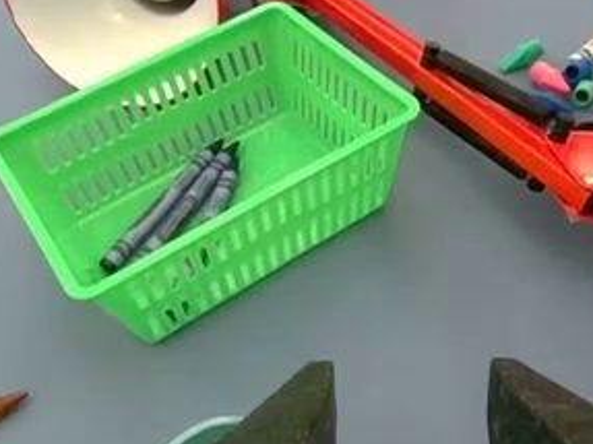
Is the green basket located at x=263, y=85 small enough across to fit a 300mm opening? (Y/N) Y
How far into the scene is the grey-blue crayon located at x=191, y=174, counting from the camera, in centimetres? 32.4cm
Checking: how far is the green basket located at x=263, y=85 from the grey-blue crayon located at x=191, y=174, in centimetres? 6.1cm
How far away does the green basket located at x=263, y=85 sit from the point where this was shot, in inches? 13.4in
